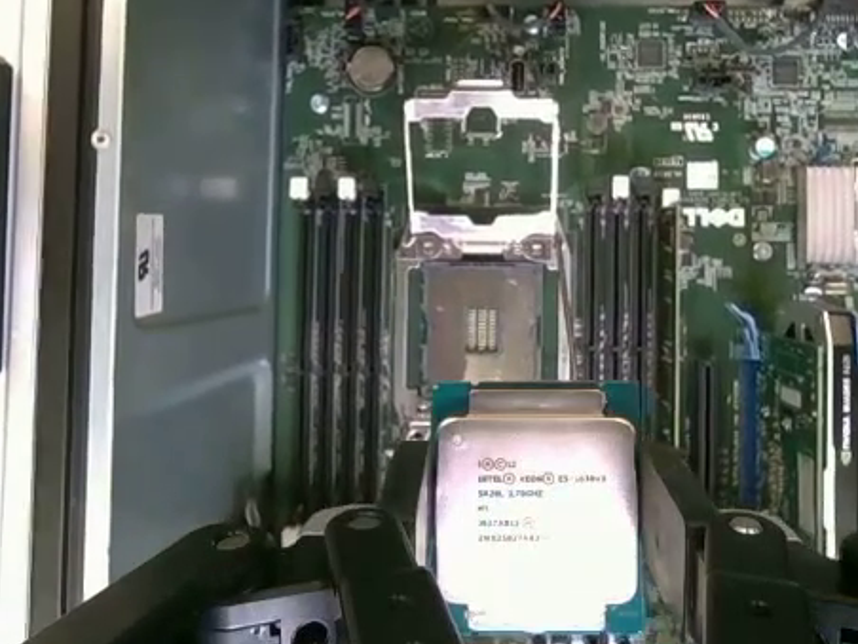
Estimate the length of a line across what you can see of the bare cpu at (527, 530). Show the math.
Actual size ≈ 5.1 cm
Edges: (527, 382), (527, 633)
Size in the image = 633 - 382 = 251 px
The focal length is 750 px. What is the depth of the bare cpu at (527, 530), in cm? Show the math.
Depth = focal length × actual size / size in the image = 750 × 5.1 / 251 = 15.2 cm
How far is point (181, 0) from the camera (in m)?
0.228
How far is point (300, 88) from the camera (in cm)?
33.4
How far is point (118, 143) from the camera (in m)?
0.184
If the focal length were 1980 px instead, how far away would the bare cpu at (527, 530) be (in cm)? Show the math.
Depth = focal length × actual size / size in the image = 1980 × 5.1 / 251 = 40.2 cm
